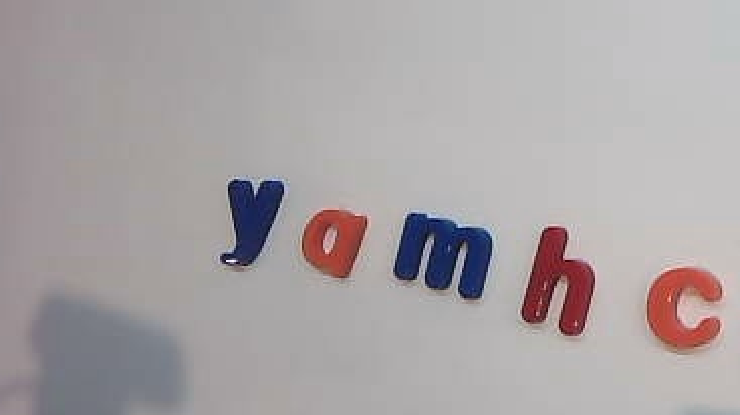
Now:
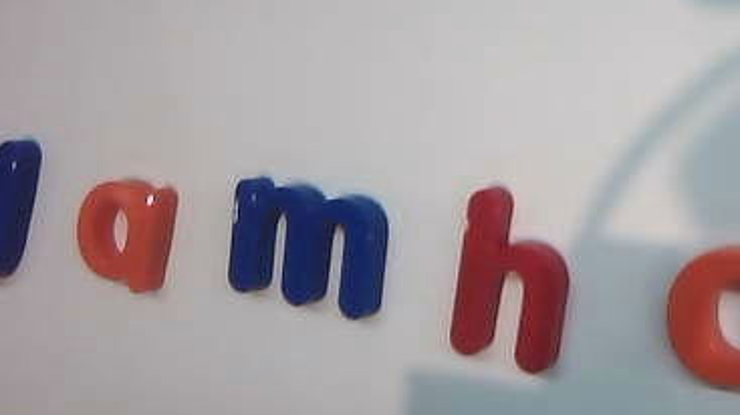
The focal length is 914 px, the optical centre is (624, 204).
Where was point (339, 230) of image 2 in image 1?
[464, 246]
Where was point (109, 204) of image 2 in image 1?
[325, 223]
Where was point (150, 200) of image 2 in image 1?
[351, 222]
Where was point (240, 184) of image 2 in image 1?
[409, 215]
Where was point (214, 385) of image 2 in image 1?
[373, 338]
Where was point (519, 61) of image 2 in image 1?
[579, 156]
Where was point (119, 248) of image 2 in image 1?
[326, 251]
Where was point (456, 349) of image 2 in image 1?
[524, 321]
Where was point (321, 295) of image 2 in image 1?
[448, 284]
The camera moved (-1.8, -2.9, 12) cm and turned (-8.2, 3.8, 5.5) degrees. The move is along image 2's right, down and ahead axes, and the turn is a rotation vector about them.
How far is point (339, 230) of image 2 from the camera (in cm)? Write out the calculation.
Match in image 1: (464, 246)
Lens distortion: small
Corrected for the turn = (464, 246) rotated by (8.2, -3.8, -5.5) degrees = (399, 133)
Disparity in y = 133 − 230 = -97 px
Pixels from centre = 133 − 204 = -71 px
Depth = (focal length × move down − pixels from centre × move ahead) ÷ disparity = (914 × (-2.9) − (-71) × 12) ÷ (-97) = (-2650.6 − (-852)) ÷ (-97) = -1798.6 ÷ (-97) = 18.5 cm
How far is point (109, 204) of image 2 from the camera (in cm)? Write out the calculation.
Match in image 1: (325, 223)
Lens distortion: small
Corrected for the turn = (325, 223) rotated by (8.2, -3.8, -5.5) degrees = (252, 123)
Disparity in x = 252 − 109 = 143 px
Pixels from centre = 252 − 624 = -372 px
Depth = (focal length × move right − pixels from centre × move ahead) ÷ disparity = (914 × (-1.8) − (-372) × 12) ÷ 143 = (-1645.2 − (-4464)) ÷ 143 = 2818.8 ÷ 143 = 19.7 cm
